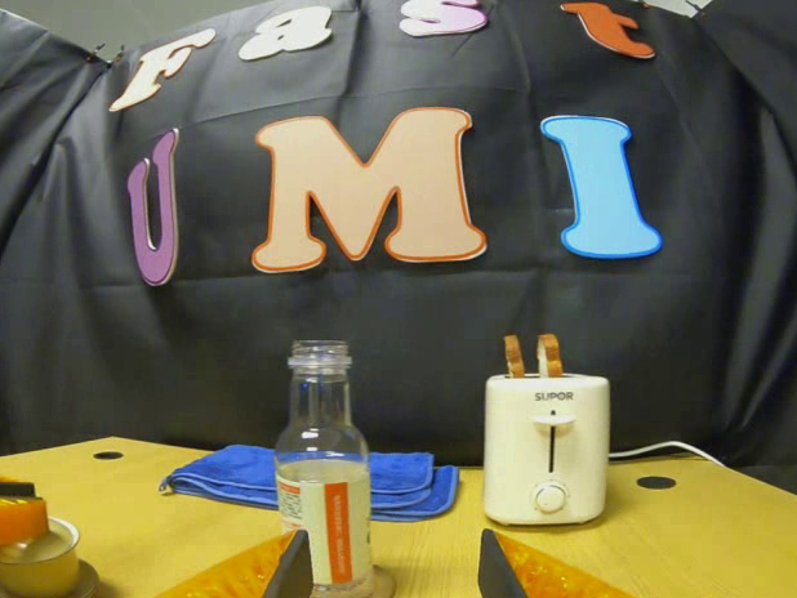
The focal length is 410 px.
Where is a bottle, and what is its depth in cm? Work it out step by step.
Pixel: (325, 499)
Edges: (276, 475), (368, 470)
Size in pixels = √((368 − 276)² + (475 − 470)²) = 92 px
Actual size ≈ 5.8 cm
Depth = focal length × actual size ÷ size in pixels = 410 × 5.8 ÷ 92 = 25.8 cm
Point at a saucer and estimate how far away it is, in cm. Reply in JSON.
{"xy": [89, 576], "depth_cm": 20.2}
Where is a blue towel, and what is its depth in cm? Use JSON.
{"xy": [410, 489], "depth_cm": 47.6}
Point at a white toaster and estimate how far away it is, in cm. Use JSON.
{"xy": [542, 411], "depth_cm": 37.5}
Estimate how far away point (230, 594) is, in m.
0.093
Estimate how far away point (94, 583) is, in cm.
20.4
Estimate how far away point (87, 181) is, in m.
0.711
